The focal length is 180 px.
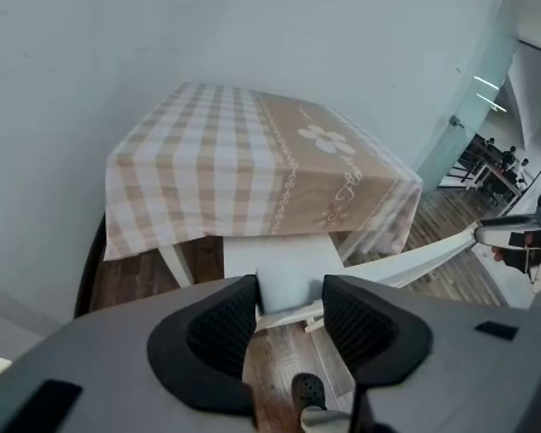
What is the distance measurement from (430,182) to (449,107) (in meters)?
0.881

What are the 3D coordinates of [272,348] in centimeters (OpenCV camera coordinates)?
(0.0, 59.7, 75.1)

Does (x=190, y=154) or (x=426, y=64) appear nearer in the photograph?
(x=190, y=154)

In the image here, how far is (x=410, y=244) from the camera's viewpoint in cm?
132.3

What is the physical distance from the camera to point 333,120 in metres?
0.636

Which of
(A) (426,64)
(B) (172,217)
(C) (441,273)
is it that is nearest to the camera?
(B) (172,217)

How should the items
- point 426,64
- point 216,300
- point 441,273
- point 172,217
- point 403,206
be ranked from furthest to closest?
point 441,273 > point 426,64 > point 403,206 > point 172,217 > point 216,300

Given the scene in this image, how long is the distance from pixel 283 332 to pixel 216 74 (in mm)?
1226

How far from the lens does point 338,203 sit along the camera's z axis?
449 millimetres

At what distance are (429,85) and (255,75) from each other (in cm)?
126.3

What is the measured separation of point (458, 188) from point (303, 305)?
4.543m

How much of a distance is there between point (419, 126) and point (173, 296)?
1791mm

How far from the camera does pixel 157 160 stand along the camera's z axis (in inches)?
10.94

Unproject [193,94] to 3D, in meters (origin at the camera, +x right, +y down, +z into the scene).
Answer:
(-0.275, -0.402, 0.517)

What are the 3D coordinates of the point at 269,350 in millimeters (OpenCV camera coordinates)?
(-16, 599, 745)

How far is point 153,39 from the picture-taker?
0.484 metres

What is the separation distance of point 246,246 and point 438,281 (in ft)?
5.223

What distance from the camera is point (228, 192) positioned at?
356mm

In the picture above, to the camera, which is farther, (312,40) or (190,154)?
(312,40)

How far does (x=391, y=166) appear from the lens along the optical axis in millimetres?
469

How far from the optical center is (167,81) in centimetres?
63.7

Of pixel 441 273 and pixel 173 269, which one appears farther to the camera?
pixel 441 273

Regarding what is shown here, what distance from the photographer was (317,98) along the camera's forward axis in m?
0.835
